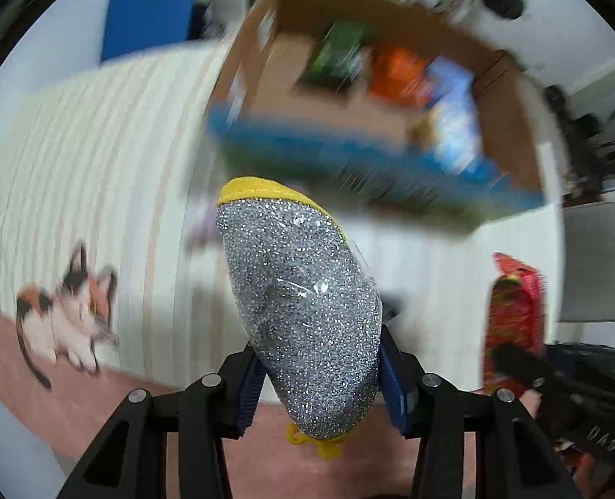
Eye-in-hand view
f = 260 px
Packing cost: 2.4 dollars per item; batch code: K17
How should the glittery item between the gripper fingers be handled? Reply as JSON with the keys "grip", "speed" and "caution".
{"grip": "gentle but secure, from both sides", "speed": "slow", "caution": "avoid squeezing hard or scraping the glittery surface"}
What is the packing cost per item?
2.4 dollars
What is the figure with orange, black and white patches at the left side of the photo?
It is a picture of a calico cat.
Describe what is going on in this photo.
Black gripper fingers are around a glittery silver item with yellow ends, above a pale striped surface. Behind it is an open box with several colourful items inside, and a shiny red item is at the right.
How far would I have to move to get from the surface at (172, 402) to the striped cream cloth near (105, 165) in a straight line (millimetres)?
approx. 300 millimeters
